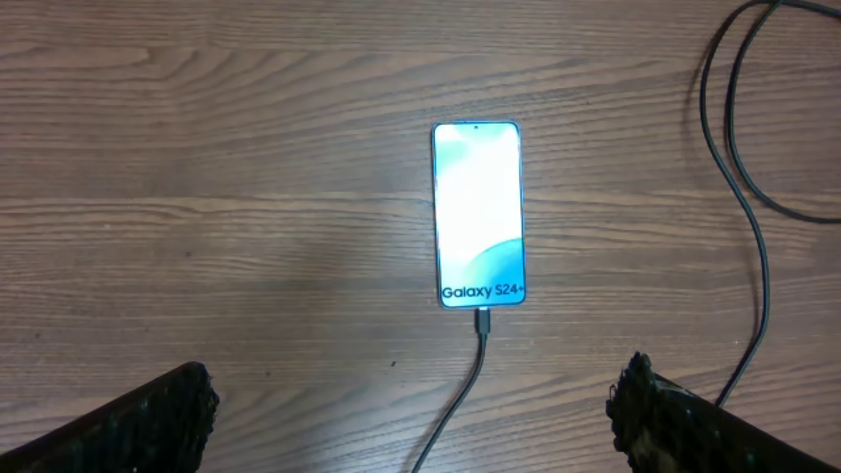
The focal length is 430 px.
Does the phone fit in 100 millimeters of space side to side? Yes
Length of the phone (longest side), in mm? Approximately 155 millimeters
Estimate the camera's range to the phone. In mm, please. Approximately 363 millimeters
